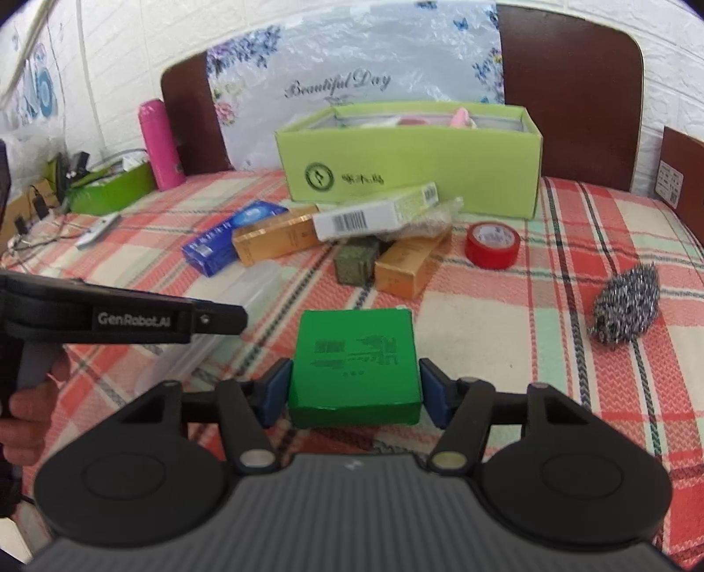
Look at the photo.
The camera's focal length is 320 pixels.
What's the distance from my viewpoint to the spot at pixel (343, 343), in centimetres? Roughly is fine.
14 centimetres
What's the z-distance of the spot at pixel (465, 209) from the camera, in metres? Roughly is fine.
0.31 metres
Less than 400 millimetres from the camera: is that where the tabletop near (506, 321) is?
Yes
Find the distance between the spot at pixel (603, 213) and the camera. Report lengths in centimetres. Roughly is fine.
28 centimetres
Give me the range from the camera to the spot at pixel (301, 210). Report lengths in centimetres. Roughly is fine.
29 centimetres
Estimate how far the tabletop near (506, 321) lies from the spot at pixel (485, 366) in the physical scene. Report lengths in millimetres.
41 millimetres
